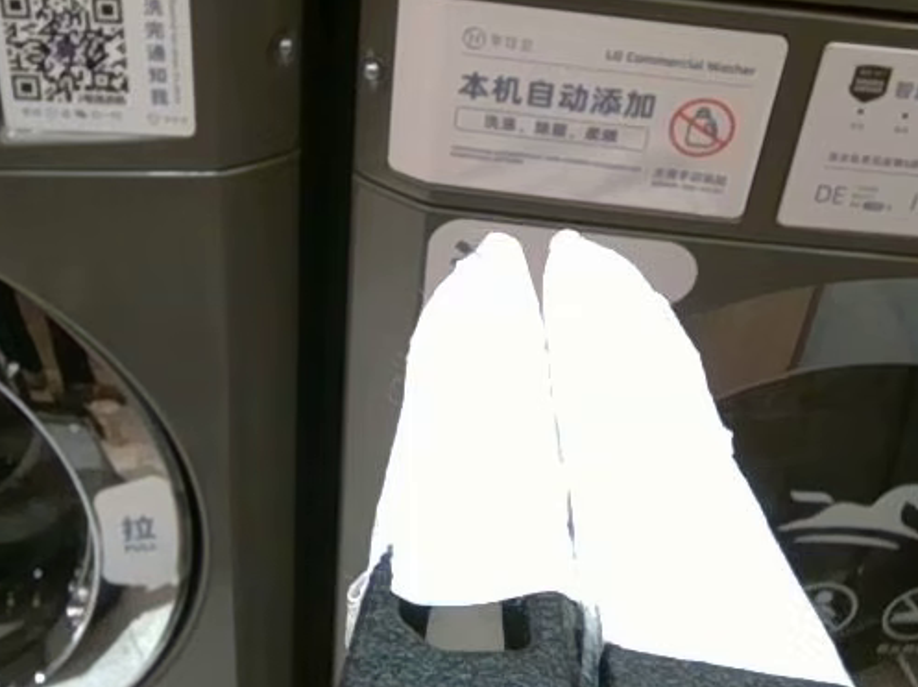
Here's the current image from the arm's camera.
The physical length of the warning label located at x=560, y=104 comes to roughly 188 millimeters.
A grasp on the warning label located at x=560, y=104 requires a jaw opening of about 100 millimeters.
